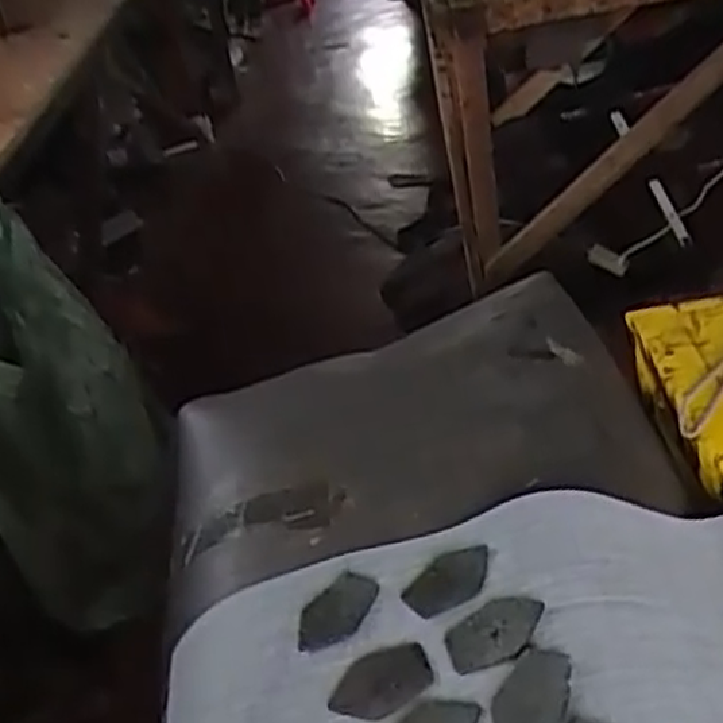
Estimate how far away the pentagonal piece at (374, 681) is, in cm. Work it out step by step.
Edge pixels: (329, 709), (427, 658)
Real size ≈ 5.7 cm
Apparent size = √((427 − 329)² + (709 − 658)²) = 110 px
Focal length ≈ 1000 px
Depth = focal length × real size / apparent size = 1000 × 5.7 / 110 = 51.8 cm
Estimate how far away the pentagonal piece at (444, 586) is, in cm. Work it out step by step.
Edge pixels: (401, 598), (488, 555)
Real size ≈ 5.5 cm
Apparent size = √((488 − 401)² + (598 − 555)²) = 97 px
Depth = focal length × real size / apparent size = 1000 × 5.5 / 97 = 56.7 cm
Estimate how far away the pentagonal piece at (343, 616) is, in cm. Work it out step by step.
Edge pixels: (299, 648), (374, 580)
Real size ≈ 5.7 cm
Apparent size = √((374 − 299)² + (648 − 580)²) = 101 px
Depth = focal length × real size / apparent size = 1000 × 5.7 / 101 = 56.4 cm
